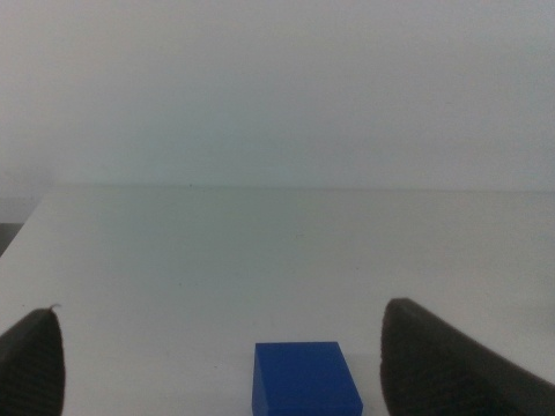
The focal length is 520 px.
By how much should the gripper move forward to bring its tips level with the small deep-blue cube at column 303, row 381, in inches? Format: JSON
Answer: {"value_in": 5.3}
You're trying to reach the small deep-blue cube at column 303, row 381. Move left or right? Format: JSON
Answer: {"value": "right"}
